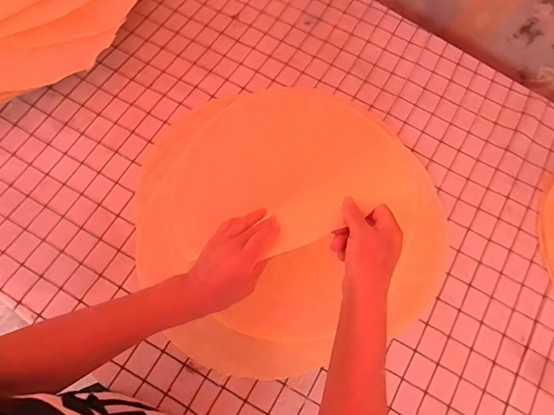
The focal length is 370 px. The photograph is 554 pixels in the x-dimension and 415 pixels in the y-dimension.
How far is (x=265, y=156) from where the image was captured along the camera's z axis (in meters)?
0.571

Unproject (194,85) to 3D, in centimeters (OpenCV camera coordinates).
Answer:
(-14.1, -20.9, 62.6)

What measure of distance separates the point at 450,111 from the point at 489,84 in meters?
0.098

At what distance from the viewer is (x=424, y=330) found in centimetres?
52.1

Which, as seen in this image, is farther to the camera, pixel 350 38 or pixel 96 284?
pixel 350 38

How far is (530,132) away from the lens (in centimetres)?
63.3

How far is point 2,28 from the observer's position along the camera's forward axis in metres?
0.545

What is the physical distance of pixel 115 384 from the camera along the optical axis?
47.7 cm

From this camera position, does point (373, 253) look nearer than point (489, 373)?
Yes

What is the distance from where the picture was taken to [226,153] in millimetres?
567

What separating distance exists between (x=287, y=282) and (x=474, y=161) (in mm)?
386

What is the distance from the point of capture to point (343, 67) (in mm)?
657

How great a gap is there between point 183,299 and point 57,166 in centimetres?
34.2

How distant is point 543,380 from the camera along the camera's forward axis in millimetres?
507

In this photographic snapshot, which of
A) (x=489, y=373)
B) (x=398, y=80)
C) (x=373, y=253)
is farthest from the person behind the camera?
(x=398, y=80)

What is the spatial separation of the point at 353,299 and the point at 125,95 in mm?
500

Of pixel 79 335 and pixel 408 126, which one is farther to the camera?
pixel 408 126

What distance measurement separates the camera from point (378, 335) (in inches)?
13.17

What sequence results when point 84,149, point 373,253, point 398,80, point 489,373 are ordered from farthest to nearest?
point 398,80 > point 84,149 > point 489,373 > point 373,253

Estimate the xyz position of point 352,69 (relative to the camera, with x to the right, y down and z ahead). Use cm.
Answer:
(13.5, -24.8, 65.7)

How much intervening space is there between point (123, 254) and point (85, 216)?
84 millimetres

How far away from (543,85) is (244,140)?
60.6 cm

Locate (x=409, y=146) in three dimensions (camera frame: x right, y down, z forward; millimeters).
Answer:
(223, -103, 615)
